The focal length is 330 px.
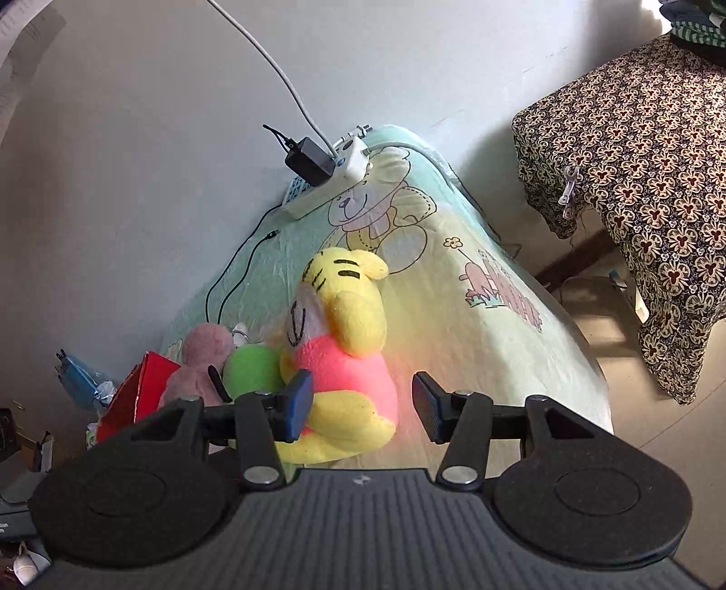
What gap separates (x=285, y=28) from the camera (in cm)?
42.3

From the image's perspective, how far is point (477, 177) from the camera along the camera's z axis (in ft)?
2.212

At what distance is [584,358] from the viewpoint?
1.266 feet

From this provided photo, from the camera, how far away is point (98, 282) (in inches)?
27.52

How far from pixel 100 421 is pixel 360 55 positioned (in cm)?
82.4

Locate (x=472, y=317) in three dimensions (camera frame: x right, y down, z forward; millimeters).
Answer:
(86, 17, 259)

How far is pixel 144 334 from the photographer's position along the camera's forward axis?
33.90 inches

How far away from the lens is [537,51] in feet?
1.545

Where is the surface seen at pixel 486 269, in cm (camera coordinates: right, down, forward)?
(11.3, -2.3, 29.7)

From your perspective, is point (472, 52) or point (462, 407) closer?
point (462, 407)

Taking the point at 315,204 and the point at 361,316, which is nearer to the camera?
the point at 361,316

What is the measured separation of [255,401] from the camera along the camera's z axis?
8.8 centimetres

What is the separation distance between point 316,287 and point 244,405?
174 mm

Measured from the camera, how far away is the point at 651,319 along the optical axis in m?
0.305

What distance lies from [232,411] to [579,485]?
0.286 feet

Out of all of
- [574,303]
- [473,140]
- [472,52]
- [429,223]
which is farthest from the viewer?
[574,303]

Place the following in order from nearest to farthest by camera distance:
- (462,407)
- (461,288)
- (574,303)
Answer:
(462,407) → (461,288) → (574,303)

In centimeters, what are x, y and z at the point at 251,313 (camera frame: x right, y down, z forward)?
(-17.7, 3.0, 51.8)

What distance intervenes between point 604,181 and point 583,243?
1.947ft

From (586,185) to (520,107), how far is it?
0.982 feet

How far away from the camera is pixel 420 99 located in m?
0.544

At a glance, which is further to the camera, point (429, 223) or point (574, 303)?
point (574, 303)

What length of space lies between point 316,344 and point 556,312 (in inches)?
14.62
